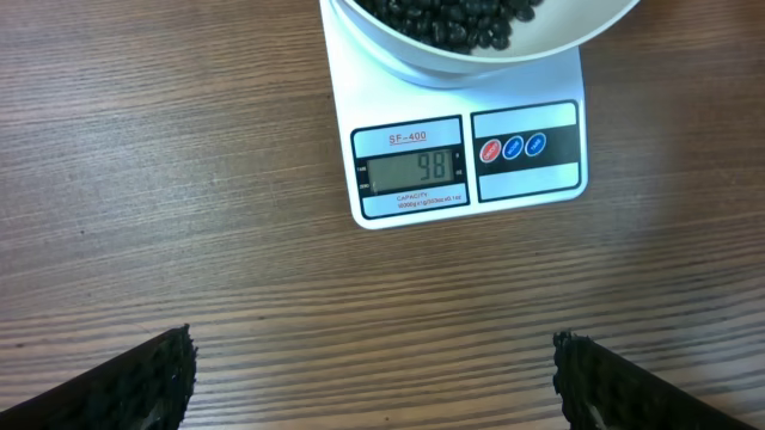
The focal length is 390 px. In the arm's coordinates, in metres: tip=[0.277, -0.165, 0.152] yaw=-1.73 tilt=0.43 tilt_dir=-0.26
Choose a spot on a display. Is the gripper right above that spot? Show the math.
Display: at (421, 169)
Spot straight below the gripper: (370, 259)
Offset right in the image ≈ 0.030 m
Offset up in the image ≈ 0.059 m
Image right, in the arm's axes = (cos(yaw), sin(yaw)) = (cos(-1.73), sin(-1.73)) = (-0.159, -0.987)
Image up, in the arm's axes = (-sin(yaw), cos(yaw)) = (0.987, -0.159)
Move = offset right × image right + offset up × image up = 0.030 × (-0.159, -0.987) + 0.059 × (0.987, -0.159) = (0.053, -0.039) m
New position = tip + move = (0.277, -0.165) + (0.053, -0.039) = (0.330, -0.204) m
Distance to move = √(0.053² + (-0.039)²) = 0.066 m
Lined up (within 0.02 m)? 0.066 ≥ 0.02, so no
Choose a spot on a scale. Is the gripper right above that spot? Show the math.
Scale: at (463, 143)
Spot straight below the gripper: (370, 259)
Offset right in the image ≈ 0.055 m
Offset up in the image ≈ 0.075 m
Image right, in the arm's axes = (cos(yaw), sin(yaw)) = (cos(-1.73), sin(-1.73)) = (-0.159, -0.987)
Image up, in the arm's axes = (-sin(yaw), cos(yaw)) = (0.987, -0.159)
Move = offset right × image right + offset up × image up = 0.055 × (-0.159, -0.987) + 0.075 × (0.987, -0.159) = (0.065, -0.066) m
New position = tip + move = (0.277, -0.165) + (0.065, -0.066) = (0.342, -0.231) m
Distance to move = √(0.065² + (-0.066)²) = 0.093 m
Lined up (within 0.02 m)? 0.093 ≥ 0.02, so no
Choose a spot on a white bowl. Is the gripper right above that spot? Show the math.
White bowl: at (571, 19)
Spot straight below the gripper: (370, 259)
Offset right in the image ≈ 0.096 m
Offset up in the image ≈ 0.128 m
Image right, in the arm's axes = (cos(yaw), sin(yaw)) = (cos(-1.73), sin(-1.73)) = (-0.159, -0.987)
Image up, in the arm's axes = (-sin(yaw), cos(yaw)) = (0.987, -0.159)
Move = offset right × image right + offset up × image up = 0.096 × (-0.159, -0.987) + 0.128 × (0.987, -0.159) = (0.111, -0.115) m
New position = tip + move = (0.277, -0.165) + (0.111, -0.115) = (0.388, -0.280) m
Distance to move = √(0.111² + (-0.115)²) = 0.160 m
Lined up (within 0.02 m)? 0.160 ≥ 0.02, so no
